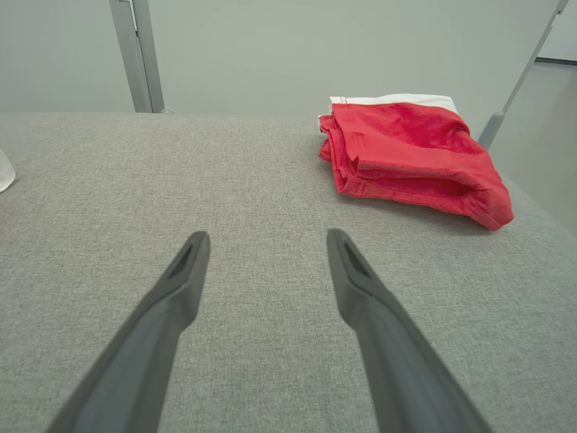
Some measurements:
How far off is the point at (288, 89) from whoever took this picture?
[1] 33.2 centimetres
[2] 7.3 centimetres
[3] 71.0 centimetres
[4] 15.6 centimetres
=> 3
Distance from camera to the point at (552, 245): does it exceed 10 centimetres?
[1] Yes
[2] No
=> 1
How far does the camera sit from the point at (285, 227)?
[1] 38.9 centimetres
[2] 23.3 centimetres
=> 2
